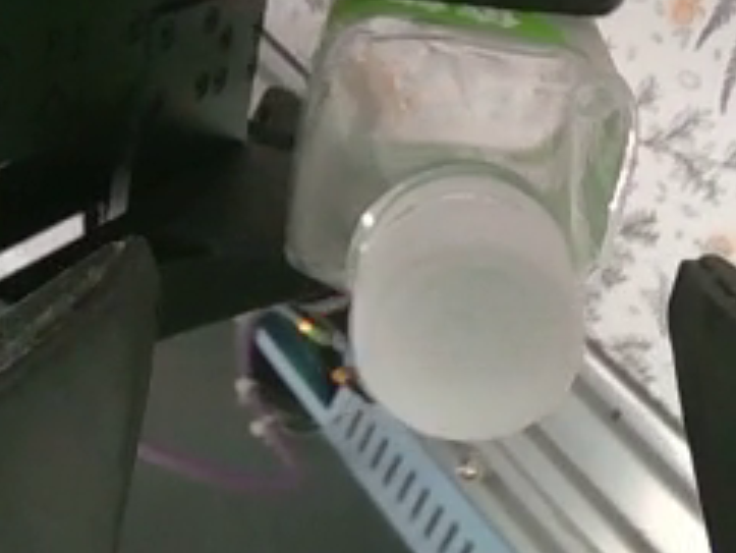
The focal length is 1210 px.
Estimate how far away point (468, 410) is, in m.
0.163
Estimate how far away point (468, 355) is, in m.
0.161
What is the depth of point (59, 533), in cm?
11.0
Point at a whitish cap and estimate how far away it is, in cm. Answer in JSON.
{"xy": [465, 307], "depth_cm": 15.9}
